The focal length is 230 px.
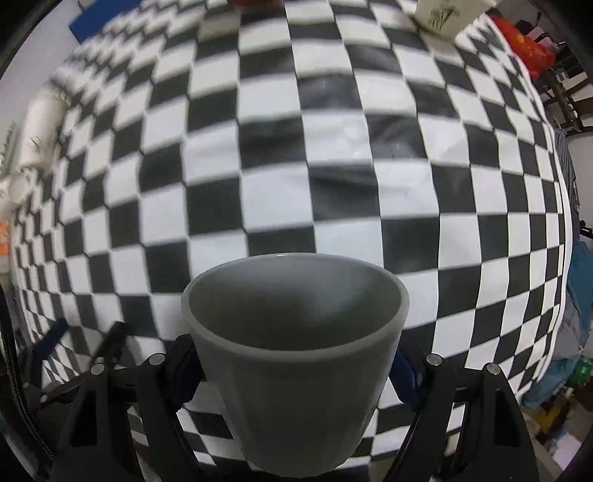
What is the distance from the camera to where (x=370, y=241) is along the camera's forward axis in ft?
0.486

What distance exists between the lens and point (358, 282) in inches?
4.20

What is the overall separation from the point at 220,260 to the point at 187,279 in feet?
0.104

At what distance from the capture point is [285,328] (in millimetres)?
124

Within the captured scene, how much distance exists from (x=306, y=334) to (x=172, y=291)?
10.9 cm

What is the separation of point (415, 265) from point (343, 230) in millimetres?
60

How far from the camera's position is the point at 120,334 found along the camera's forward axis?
154 mm

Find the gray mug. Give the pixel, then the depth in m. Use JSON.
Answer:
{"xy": [296, 389], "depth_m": 0.054}

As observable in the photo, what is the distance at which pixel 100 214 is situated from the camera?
15.6cm

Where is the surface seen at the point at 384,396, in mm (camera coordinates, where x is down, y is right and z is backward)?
(125, 78, -159)

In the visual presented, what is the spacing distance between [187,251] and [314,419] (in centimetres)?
13.8

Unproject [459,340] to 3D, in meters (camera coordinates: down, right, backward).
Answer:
(0.078, 0.145, -0.151)

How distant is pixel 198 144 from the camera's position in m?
0.147

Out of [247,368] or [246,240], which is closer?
[247,368]

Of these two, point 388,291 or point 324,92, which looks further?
point 324,92

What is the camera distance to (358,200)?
14.6 centimetres

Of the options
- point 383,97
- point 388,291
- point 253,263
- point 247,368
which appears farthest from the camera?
point 383,97

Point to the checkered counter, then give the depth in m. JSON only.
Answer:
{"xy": [296, 185], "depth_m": 0.147}

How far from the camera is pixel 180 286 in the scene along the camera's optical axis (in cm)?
15.8
